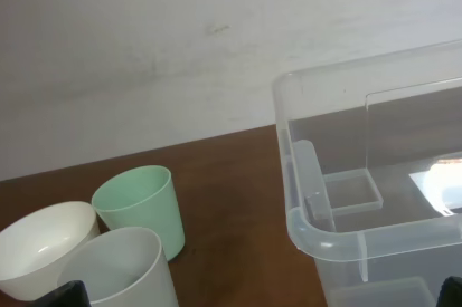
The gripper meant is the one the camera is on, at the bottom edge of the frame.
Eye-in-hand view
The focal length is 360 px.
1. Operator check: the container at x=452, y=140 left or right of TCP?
Right.
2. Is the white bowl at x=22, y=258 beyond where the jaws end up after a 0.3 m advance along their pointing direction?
Nope.
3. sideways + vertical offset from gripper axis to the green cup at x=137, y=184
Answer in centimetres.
Left by 13.7 cm, then down by 10.6 cm.
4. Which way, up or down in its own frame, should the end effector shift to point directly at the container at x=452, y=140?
Down.
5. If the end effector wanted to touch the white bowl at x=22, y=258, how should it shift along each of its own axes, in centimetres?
Left by 27.2 cm, then down by 19.0 cm, then forward by 24.2 cm.
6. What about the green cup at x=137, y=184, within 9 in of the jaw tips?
Nope.
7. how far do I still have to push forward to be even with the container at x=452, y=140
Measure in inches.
Roughly 12.7 in.
